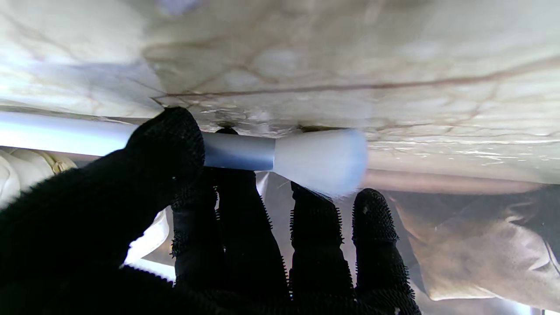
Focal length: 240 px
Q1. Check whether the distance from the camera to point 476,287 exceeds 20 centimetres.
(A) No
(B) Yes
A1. B

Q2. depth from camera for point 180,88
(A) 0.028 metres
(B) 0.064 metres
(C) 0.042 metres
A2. B

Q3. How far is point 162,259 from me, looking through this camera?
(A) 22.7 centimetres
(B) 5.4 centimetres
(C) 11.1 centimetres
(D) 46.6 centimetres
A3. D

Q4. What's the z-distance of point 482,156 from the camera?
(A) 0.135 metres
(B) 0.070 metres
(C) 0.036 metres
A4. A

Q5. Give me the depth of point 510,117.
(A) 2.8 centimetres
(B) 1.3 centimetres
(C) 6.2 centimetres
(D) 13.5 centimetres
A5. C

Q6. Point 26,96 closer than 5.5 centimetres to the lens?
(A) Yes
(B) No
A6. B

